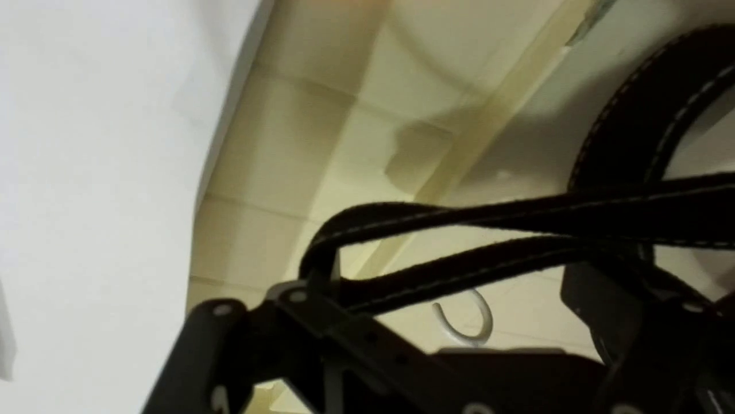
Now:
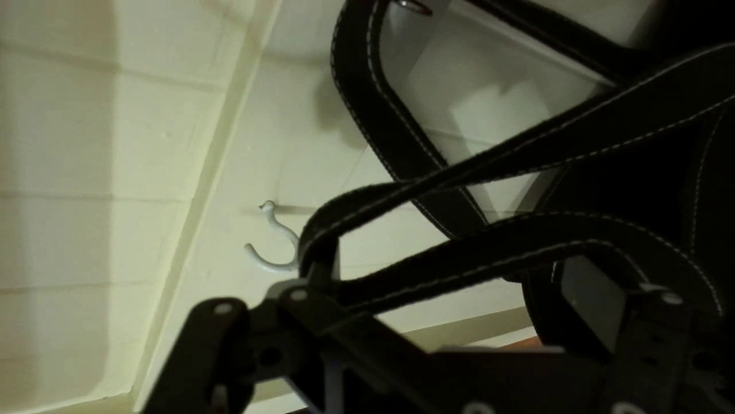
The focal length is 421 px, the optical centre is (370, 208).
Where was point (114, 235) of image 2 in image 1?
hidden
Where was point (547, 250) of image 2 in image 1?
moved
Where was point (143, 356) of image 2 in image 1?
hidden
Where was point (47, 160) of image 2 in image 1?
[275, 177]
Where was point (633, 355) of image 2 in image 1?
on the gripper
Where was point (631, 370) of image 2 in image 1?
on the gripper
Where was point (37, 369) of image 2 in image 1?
hidden
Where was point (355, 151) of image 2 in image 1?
hidden
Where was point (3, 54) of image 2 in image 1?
[273, 78]
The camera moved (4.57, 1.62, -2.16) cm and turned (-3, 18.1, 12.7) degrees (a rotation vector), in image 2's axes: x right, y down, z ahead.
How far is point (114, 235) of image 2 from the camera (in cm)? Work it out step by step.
Match in image 1: hidden, so can't triangulate
Depth: about 26.6 cm
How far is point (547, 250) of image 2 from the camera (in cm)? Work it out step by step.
Match in image 1: it moved, so can't triangulate
Depth: about 14.6 cm
